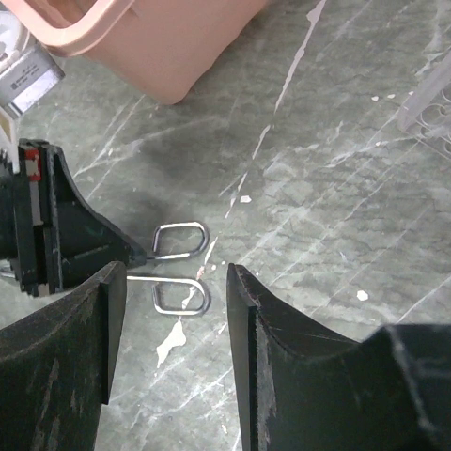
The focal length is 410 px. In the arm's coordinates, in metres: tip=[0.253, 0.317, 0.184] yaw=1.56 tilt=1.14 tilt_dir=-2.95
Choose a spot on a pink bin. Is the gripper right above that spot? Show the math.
Pink bin: at (158, 39)
Where the gripper would land: (278, 296)
Gap right in the image ≈ -0.055 m
Gap up in the image ≈ 0.170 m
Image right, in the arm's axes = (cos(yaw), sin(yaw)) = (cos(1.56), sin(1.56)) = (0.011, 1.000)
Image up, in the arm's axes = (-sin(yaw), cos(yaw)) = (-1.000, 0.011)
Move = gap right * image right + gap up * image up = -0.055 * (0.011, 1.000) + 0.170 * (-1.000, 0.011) = (-0.171, -0.053) m
New position = tip + move = (0.253, 0.317) + (-0.171, -0.053) = (0.082, 0.264) m
Length of the move = sqrt((-0.171)^2 + (-0.053)^2) = 0.179 m
Lined up (within 0.02 m)? 0.179 >= 0.02, so no
